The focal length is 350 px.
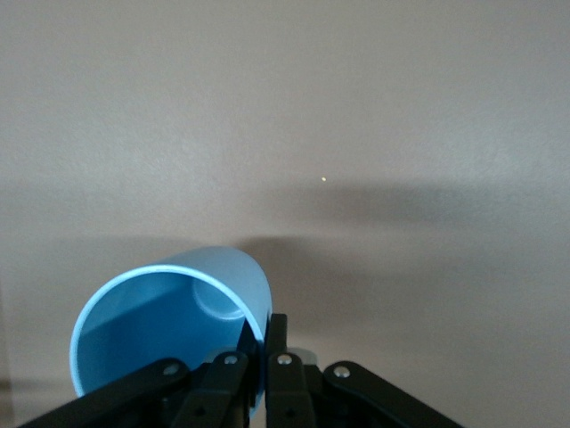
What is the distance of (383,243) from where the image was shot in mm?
260

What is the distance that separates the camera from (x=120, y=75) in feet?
0.801

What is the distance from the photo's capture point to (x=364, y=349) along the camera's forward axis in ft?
0.879

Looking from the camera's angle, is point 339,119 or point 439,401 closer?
point 339,119

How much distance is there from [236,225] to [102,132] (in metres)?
0.117

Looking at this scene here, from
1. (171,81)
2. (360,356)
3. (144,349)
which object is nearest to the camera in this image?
(144,349)

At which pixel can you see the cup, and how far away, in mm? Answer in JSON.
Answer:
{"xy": [170, 335], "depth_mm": 188}

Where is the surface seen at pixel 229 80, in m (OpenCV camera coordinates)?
(-0.042, -0.098, 0.246)

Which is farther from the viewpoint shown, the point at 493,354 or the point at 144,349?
the point at 493,354

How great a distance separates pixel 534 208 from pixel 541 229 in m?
0.018

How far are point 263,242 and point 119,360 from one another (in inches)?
5.04

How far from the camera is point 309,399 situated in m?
0.094

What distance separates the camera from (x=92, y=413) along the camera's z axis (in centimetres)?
9.1

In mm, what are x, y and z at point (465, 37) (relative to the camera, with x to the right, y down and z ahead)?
(128, -130, 247)

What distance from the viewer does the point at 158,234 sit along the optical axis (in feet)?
0.839

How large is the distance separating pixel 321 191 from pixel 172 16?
16.3cm

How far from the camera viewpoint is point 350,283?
0.262m

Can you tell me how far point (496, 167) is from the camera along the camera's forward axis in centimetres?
25.6
